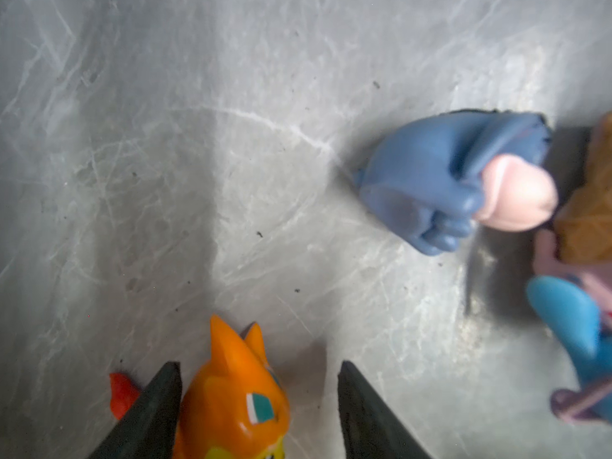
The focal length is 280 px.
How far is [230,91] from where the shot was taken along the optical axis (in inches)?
3.87

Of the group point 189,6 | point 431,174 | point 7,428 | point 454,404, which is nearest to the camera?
point 431,174

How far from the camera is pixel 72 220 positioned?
0.113m

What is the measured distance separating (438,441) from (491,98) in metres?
0.115

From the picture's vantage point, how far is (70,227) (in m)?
0.113

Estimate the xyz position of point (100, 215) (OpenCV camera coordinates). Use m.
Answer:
(-0.092, -0.006, 0.111)

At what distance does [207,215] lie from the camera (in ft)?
0.354

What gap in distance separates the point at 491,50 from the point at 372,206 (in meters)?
0.056

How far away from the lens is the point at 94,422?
0.133 meters

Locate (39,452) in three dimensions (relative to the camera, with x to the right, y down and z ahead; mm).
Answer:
(-154, 121, 142)

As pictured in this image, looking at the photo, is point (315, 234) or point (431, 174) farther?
point (315, 234)

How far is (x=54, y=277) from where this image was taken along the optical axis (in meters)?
0.119

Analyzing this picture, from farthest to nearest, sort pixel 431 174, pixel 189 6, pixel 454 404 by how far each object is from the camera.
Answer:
pixel 454 404 → pixel 189 6 → pixel 431 174

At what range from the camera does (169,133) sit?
4.03 inches

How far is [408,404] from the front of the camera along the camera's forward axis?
11.6 cm

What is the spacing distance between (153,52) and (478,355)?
0.158 meters

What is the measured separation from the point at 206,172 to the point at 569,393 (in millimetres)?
123

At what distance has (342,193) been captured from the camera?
0.103m

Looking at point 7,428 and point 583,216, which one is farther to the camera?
point 7,428

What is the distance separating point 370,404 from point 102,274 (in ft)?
0.391

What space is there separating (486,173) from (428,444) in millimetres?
100

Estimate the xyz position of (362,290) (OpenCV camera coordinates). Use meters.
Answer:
(0.020, 0.021, 0.109)

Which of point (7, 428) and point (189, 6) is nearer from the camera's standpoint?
point (189, 6)
